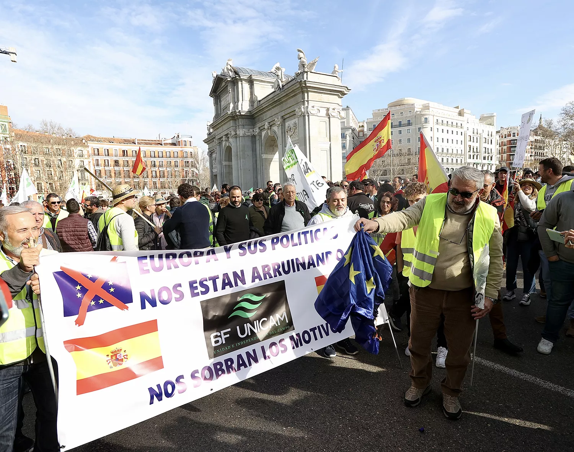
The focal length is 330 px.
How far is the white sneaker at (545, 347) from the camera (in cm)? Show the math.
Opposite edges: (547, 340), (541, 353)
Actual size parallel to the image plane ≈ 17.9 cm
Size in the image = √((547 − 541)² + (353 − 340)²) = 14 px
Distance from the camera = focal length × actual size ÷ size in the image = 330 × 17.9 ÷ 14 = 421.9 cm
